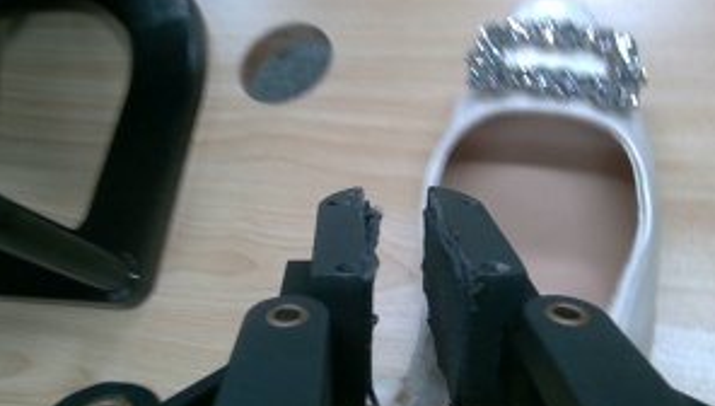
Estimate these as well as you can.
viewer distance to the rhinestone buckle at pixel column 554, row 61 = 18.9 cm
the white flat shoe at pixel column 549, row 189 camera range = 20.3 cm
depth reading for the shoe rack at pixel column 163, row 102 = 25.8 cm
the round grey cap at pixel column 286, row 61 depth from viewpoint = 27.0 cm
